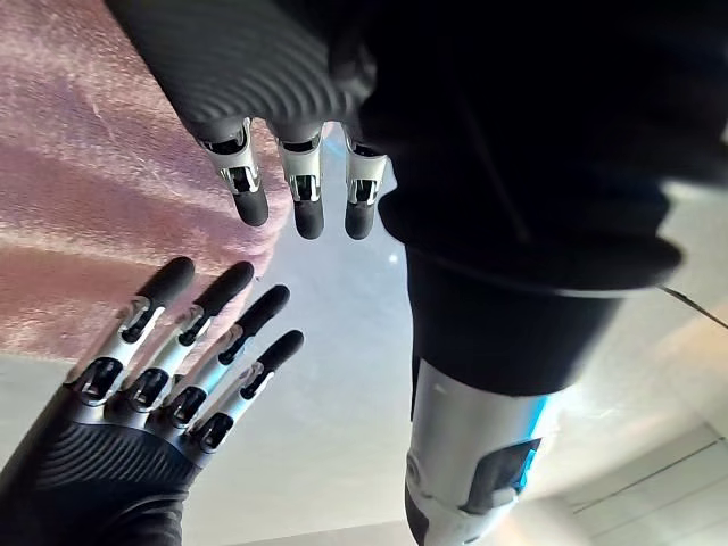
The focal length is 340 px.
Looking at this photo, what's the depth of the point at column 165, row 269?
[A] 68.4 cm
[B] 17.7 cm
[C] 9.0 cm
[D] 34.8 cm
B

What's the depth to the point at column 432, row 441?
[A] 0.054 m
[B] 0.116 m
B

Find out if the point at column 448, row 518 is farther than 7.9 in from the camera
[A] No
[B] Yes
A

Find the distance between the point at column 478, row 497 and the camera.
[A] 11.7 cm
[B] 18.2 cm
A

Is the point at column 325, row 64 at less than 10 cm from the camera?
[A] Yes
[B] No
A

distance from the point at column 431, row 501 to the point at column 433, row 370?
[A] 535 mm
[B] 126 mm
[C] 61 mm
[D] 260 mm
C

